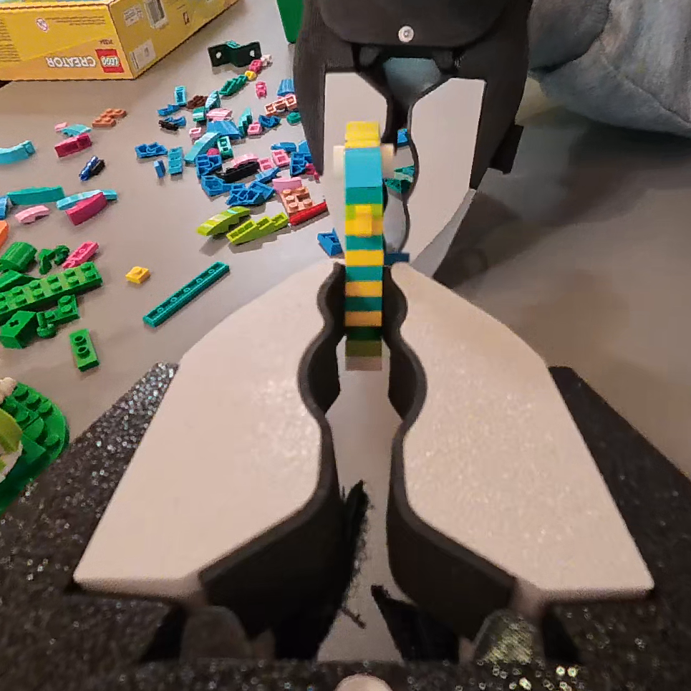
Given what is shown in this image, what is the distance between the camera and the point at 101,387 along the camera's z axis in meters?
0.237

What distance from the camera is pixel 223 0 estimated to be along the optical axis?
619 millimetres

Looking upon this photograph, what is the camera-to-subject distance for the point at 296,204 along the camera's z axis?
0.309 metres

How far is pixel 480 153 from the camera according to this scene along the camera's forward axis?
0.715 feet

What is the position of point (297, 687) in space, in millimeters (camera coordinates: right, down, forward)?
(-4, 30, 53)

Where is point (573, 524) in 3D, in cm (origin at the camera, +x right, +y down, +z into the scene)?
(2.8, 2.1, 7.1)

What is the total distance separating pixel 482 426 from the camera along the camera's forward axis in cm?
8.4

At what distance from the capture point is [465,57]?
0.212 metres

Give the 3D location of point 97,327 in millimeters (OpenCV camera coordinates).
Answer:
(-112, -10, 263)

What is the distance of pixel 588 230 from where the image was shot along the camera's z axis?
0.274 meters

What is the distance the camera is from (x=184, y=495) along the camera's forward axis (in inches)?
2.94

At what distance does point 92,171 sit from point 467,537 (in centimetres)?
37.2

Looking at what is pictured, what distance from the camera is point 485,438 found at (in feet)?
0.270
